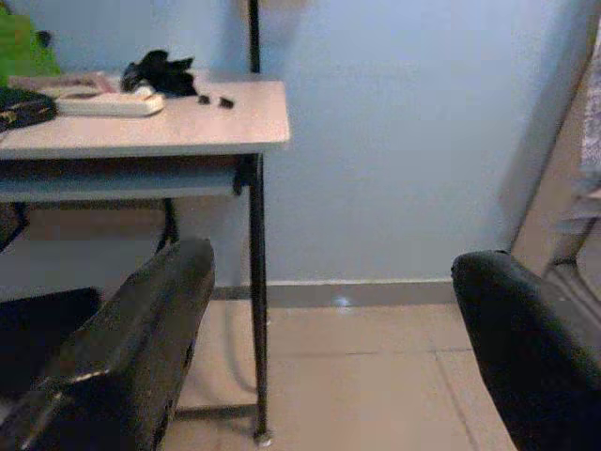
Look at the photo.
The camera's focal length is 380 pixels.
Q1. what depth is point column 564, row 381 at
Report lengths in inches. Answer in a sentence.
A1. Point column 564, row 381 has a depth from the camera of 2.4 inches.

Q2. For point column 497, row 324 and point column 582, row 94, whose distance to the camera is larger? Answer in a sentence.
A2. Given point column 497, row 324 and point column 582, row 94, the farther one from the lens is point column 582, row 94.

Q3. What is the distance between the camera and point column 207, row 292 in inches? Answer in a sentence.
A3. Point column 207, row 292 appears at a camera distance of 3.7 inches.

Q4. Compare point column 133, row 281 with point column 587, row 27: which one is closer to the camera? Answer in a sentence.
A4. When point column 133, row 281 and point column 587, row 27 are compared by distance to the camera, the closer is point column 133, row 281.

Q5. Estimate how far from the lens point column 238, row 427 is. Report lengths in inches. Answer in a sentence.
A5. The distance between the camera and point column 238, row 427 comes out to 34.4 inches.

